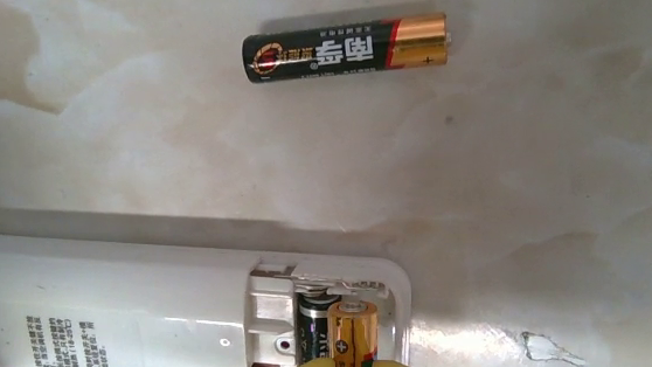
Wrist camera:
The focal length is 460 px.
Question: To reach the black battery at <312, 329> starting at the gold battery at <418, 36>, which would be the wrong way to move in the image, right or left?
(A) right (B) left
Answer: (A)

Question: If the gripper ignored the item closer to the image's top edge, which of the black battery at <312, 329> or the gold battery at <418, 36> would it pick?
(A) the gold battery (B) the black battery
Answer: (B)

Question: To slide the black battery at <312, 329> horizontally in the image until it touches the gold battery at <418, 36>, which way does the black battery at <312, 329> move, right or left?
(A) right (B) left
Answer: (A)

